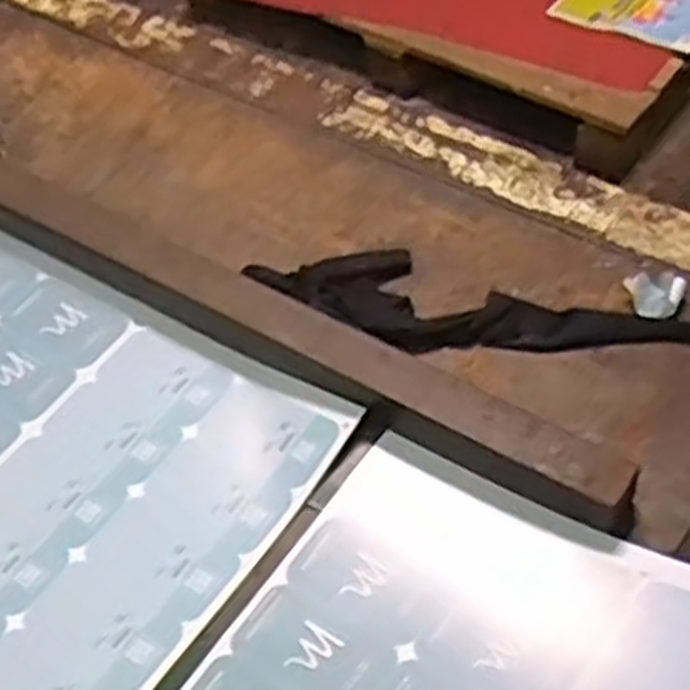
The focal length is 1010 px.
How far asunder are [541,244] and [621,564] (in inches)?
11.16

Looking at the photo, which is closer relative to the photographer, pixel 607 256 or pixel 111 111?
pixel 607 256

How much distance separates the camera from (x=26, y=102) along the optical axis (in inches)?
37.60

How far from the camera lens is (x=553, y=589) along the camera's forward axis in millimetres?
580

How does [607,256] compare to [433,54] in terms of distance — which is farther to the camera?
[433,54]

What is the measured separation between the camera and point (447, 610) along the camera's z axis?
1.912 feet

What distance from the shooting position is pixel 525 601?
1.895ft

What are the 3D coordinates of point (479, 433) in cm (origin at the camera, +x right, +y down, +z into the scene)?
(8.4, 5.5, 61.9)

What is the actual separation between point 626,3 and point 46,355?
171.7 centimetres

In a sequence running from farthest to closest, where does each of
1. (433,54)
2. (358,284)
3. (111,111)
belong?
(433,54) → (111,111) → (358,284)

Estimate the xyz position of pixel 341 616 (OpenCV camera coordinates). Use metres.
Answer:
(-0.003, 0.163, 0.589)

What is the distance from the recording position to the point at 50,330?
769 mm

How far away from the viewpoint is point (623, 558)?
1.899ft

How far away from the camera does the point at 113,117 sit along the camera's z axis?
3.021ft

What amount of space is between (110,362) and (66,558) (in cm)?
15.9

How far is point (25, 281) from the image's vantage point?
2.642ft

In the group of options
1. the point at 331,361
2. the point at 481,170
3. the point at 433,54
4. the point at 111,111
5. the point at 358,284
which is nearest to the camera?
the point at 331,361

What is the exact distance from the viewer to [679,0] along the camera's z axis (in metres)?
2.107

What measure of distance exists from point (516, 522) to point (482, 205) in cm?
28.6

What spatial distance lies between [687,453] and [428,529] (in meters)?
0.176

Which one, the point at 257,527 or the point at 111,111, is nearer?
the point at 257,527

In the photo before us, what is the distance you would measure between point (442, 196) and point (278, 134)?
0.155 meters

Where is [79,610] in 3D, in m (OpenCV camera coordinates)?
(-0.163, 0.164, 0.615)
